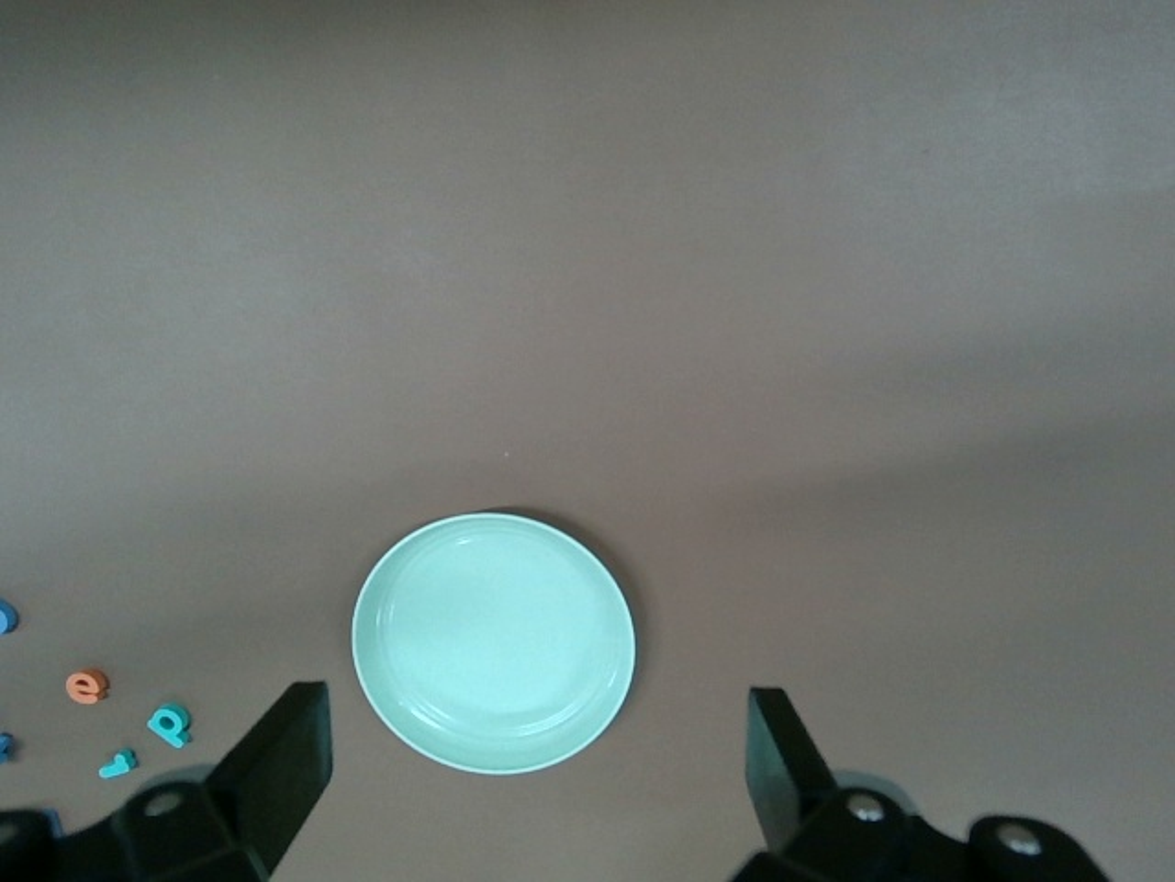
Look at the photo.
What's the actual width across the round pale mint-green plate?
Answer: ~198 millimetres
